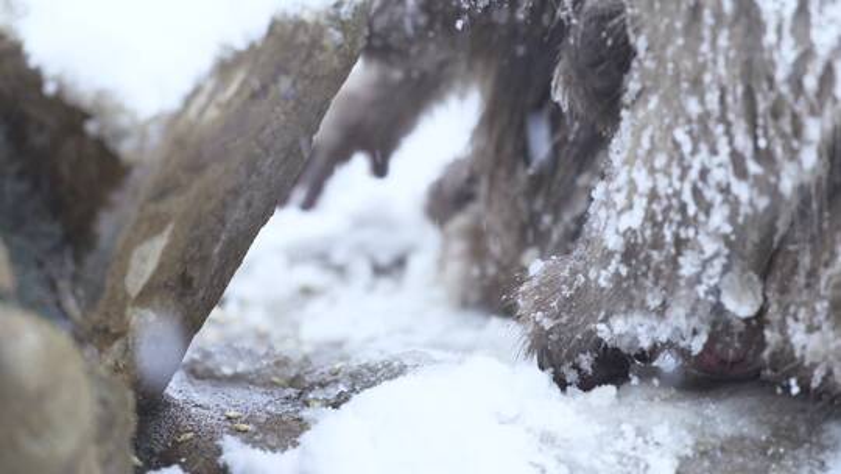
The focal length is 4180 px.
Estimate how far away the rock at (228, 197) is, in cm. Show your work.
Opposite edges: (361, 0), (124, 377)
Real span: about 19.3 cm
Span in the image = sqrt((361 - 124)^2 + (377 - 0)^2) = 445 px
Depth = focal length * real span / span in the image = 4180 * 19.3 / 445 = 181.3 cm
